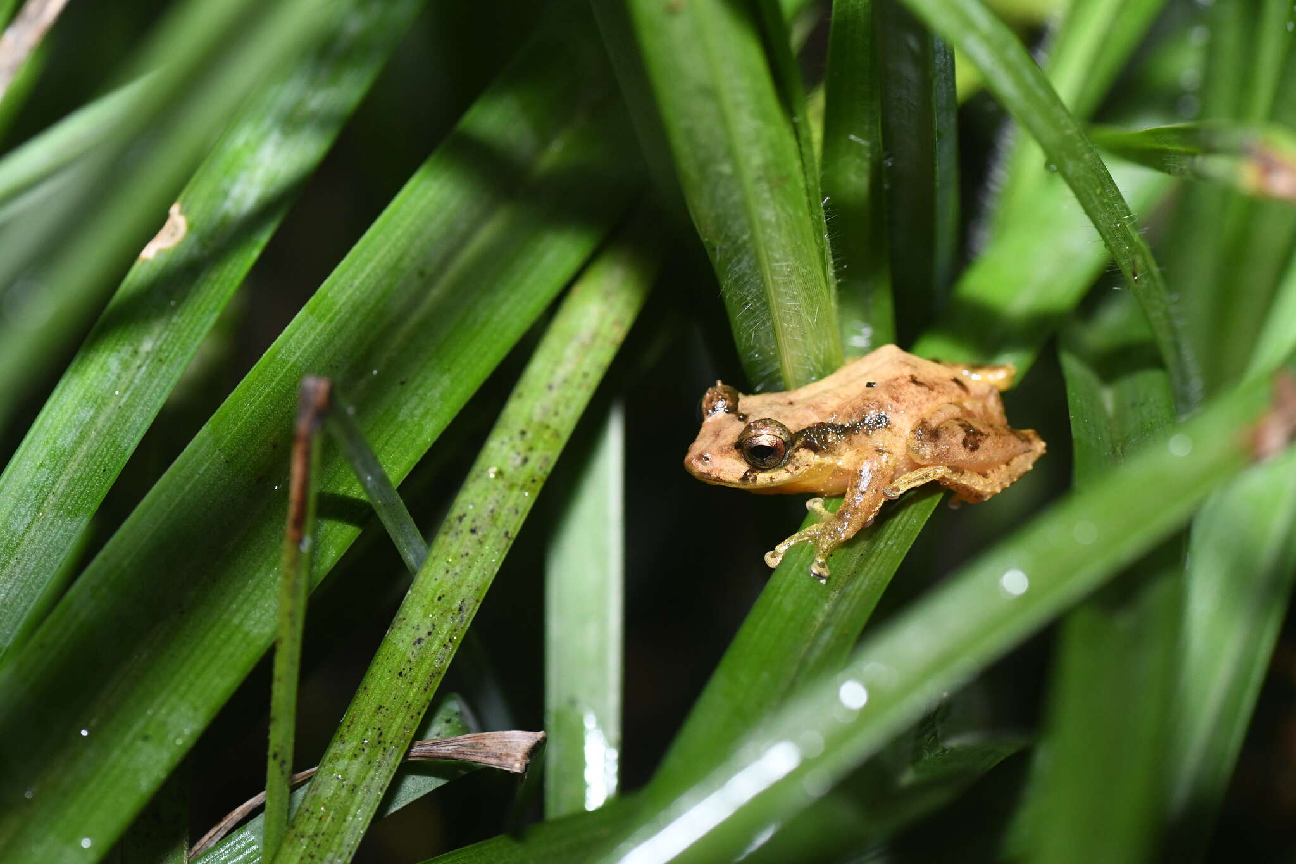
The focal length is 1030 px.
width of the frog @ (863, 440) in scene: 1.2 cm
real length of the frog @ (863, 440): 2.5 cm
